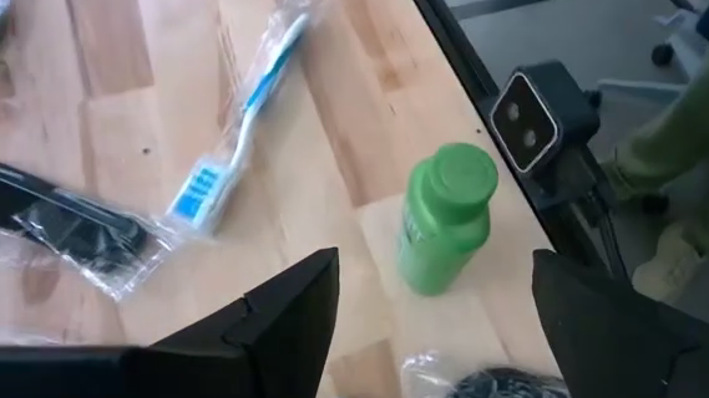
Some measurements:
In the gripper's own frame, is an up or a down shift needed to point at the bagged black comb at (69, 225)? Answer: down
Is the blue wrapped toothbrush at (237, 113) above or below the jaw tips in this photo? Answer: above
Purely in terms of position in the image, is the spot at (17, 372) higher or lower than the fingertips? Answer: lower
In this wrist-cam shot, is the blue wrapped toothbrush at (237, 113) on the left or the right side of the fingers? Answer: left
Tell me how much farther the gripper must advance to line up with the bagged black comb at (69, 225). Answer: 8.9cm
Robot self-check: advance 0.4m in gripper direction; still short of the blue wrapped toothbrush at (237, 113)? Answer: no
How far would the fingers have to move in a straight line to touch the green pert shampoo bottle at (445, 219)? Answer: 2.7cm
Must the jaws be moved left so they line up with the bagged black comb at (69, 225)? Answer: yes
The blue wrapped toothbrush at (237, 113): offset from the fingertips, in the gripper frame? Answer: 11.1cm left / 2.4cm up / 15.4cm forward
